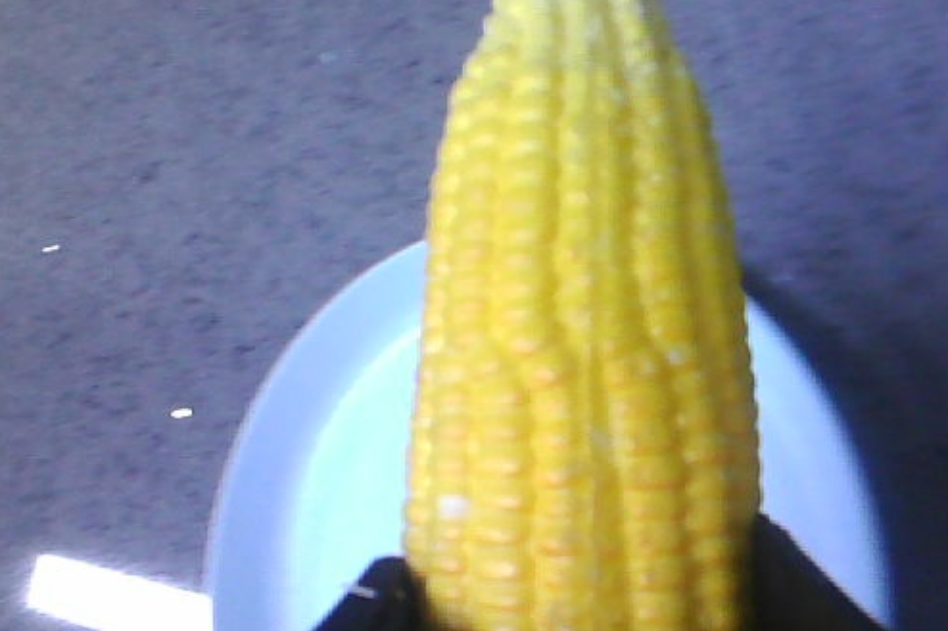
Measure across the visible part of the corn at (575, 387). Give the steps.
Real span ≈ 3.7 cm
Edge pixels: (419, 390), (751, 385)
Span in the image = √((751 - 419)² + (390 - 385)²) = 332 px
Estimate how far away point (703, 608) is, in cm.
9.2
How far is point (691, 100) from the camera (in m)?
0.114
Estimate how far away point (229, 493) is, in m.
0.271
